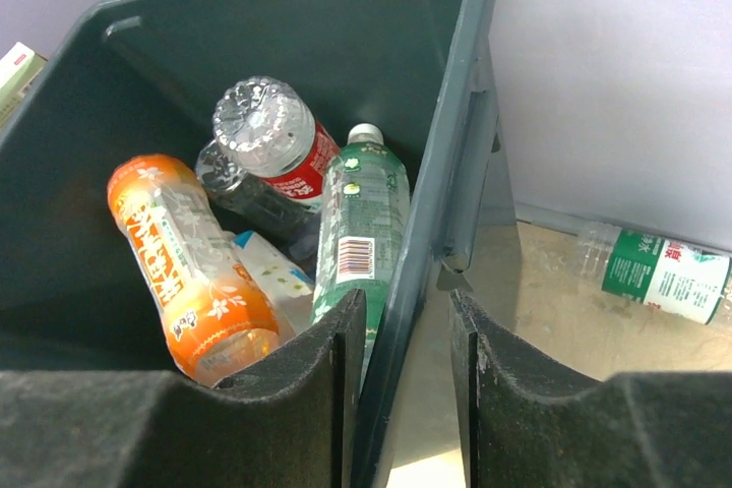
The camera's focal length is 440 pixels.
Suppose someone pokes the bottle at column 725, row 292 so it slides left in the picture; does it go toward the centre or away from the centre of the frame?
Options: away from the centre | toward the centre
toward the centre

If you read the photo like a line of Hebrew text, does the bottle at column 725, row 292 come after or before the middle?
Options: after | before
before

